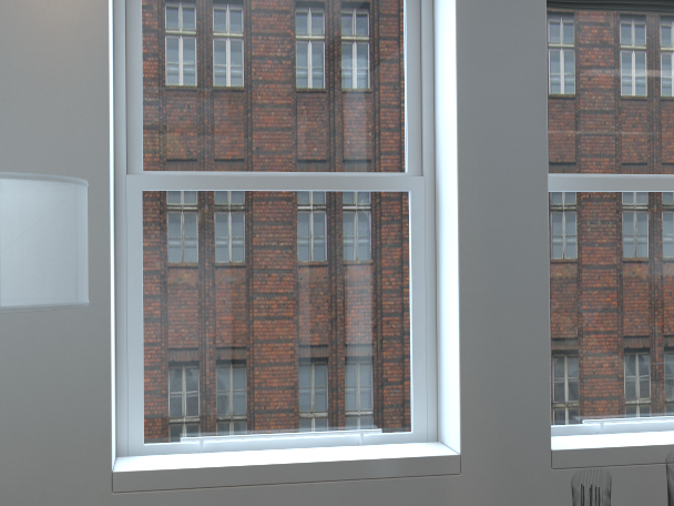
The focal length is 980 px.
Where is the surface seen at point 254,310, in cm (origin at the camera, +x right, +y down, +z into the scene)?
(-35, 24, 423)

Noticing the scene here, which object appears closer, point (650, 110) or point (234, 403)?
point (234, 403)

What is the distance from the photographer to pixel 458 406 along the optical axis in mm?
4061

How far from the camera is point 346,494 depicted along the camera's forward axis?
396cm

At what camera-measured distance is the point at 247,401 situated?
13.8ft

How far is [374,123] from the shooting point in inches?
172

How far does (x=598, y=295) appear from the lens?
4.51 metres

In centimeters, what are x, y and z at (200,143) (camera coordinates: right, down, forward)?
(-59, -47, 423)

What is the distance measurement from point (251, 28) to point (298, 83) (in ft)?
1.03

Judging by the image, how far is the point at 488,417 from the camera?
4064 millimetres

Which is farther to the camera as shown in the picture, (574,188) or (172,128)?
(574,188)

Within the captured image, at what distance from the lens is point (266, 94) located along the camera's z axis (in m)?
4.28

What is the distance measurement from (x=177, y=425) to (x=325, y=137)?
1394 mm

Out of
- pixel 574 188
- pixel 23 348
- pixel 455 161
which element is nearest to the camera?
pixel 23 348

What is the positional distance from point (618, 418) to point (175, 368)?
2.01m

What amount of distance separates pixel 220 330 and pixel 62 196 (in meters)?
1.58

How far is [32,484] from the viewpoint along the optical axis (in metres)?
3.74

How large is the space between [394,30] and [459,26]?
419 millimetres

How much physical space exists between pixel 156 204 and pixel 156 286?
1.14ft

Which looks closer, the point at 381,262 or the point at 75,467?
the point at 75,467

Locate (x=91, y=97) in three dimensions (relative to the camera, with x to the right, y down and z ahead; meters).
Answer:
(-0.94, -0.60, 3.78)

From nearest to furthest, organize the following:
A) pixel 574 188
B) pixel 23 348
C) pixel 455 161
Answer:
pixel 23 348, pixel 455 161, pixel 574 188

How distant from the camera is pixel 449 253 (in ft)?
13.7
